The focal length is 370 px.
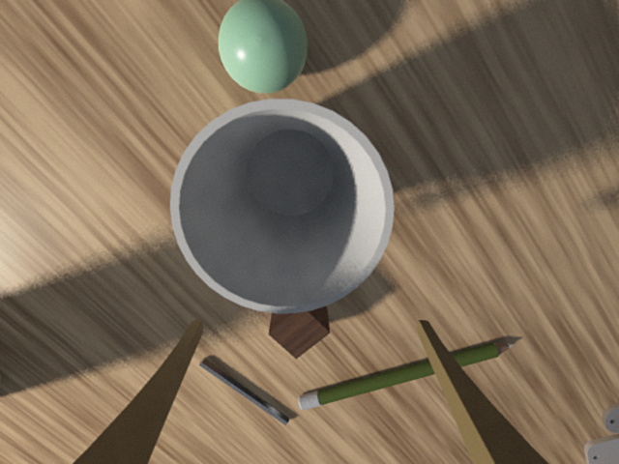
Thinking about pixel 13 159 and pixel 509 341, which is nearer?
pixel 13 159

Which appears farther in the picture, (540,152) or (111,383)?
(111,383)

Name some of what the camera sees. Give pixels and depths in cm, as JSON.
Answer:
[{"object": "pen", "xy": [397, 376], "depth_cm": 24.4}, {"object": "cup", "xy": [281, 206], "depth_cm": 20.9}, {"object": "ball", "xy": [262, 44], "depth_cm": 14.9}, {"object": "block", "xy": [299, 330], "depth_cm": 20.8}]

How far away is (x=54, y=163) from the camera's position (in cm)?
20.3

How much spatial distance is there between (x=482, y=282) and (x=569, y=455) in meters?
0.17

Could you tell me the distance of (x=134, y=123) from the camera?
19.6 centimetres

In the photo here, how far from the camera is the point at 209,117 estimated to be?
19.6 cm

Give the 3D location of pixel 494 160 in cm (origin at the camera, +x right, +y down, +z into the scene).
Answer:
(10.3, -4.0, 20.6)

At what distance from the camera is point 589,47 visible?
18.8 cm

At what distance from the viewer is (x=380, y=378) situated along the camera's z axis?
0.806ft

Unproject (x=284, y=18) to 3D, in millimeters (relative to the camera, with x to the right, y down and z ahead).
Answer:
(-10, -87, 151)

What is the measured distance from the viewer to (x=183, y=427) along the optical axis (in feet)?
0.87

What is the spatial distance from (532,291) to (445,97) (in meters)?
0.14

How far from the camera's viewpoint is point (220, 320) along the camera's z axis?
0.24 meters

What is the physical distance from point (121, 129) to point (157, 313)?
113 millimetres

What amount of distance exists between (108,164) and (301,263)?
0.12 m

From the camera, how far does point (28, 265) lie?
0.22m

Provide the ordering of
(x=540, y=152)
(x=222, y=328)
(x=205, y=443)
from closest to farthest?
(x=540, y=152) < (x=222, y=328) < (x=205, y=443)
